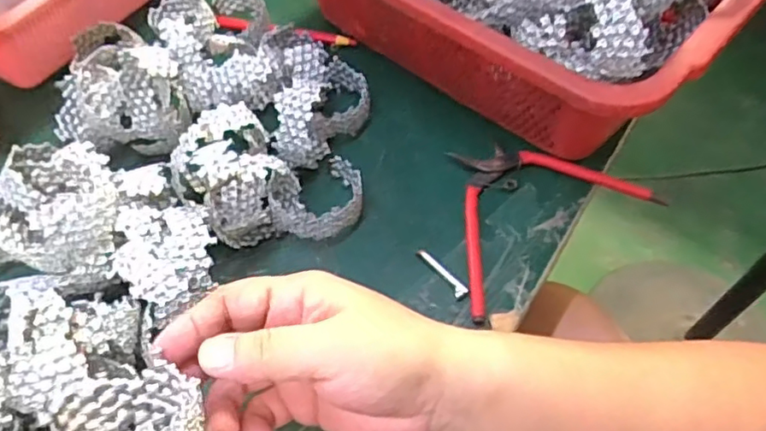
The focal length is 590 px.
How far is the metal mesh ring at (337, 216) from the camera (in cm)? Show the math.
Edge pixels: (268, 198), (362, 198)
Real span ≈ 6.4 cm
Span in pixels = 362 − 268 = 94 px
Depth = focal length × real span ÷ span in pixels = 590 × 6.4 ÷ 94 = 40.2 cm
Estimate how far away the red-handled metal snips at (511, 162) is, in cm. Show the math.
Edge pixels: (463, 203), (667, 203)
Real span ≈ 14.3 cm
Span in pixels = 667 − 463 = 204 px
Depth = focal length × real span ÷ span in pixels = 590 × 14.3 ÷ 204 = 41.4 cm
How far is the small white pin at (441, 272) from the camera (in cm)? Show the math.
Edge pixels: (422, 249), (465, 297)
Real span ≈ 4.1 cm
Span in pixels = √((465 − 422)² + (297 − 249)²) = 64 px
Depth = focal length × real span ÷ span in pixels = 590 × 4.1 ÷ 64 = 37.8 cm
